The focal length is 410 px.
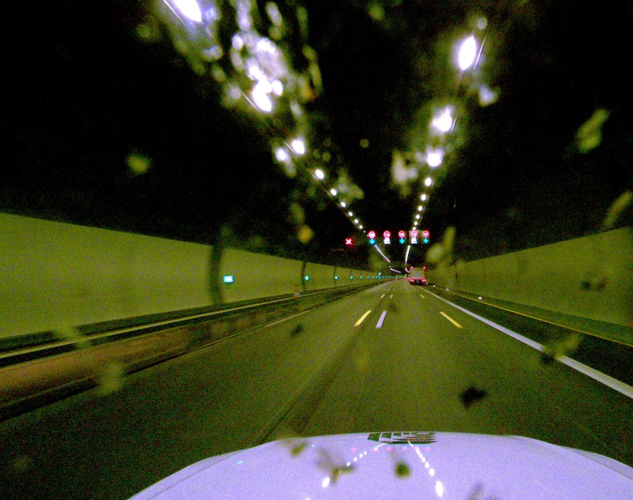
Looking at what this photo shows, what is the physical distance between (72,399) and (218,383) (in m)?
1.70

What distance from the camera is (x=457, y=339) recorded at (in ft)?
31.6

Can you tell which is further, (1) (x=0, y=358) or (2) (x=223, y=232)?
(2) (x=223, y=232)

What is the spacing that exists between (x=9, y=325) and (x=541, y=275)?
19.8m

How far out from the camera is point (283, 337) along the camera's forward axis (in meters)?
10.7

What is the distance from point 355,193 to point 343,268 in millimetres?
38547

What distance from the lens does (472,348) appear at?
8232 mm

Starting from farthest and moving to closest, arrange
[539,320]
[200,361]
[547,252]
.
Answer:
[547,252] → [539,320] → [200,361]

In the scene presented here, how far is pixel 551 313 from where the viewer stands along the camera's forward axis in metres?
15.6

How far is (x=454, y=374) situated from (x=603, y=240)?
33.6ft

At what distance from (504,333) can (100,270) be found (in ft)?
42.4

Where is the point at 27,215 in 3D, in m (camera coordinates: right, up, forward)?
(-7.14, 0.82, 12.26)

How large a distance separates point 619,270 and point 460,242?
2651 centimetres

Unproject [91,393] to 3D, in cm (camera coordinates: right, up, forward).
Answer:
(-293, -191, 611)

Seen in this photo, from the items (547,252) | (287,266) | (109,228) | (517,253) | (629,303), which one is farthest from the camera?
(287,266)

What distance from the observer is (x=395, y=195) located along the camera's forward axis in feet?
109

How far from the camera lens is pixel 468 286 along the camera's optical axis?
3943 cm

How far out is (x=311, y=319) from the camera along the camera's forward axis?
15.2 metres

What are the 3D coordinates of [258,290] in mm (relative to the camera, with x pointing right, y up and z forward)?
(-3682, -2769, 29315)

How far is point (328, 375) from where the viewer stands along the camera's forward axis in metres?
6.52

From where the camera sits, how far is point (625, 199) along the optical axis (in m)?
10.4

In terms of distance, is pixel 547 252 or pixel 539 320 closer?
pixel 539 320

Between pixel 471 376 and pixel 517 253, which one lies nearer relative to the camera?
pixel 471 376
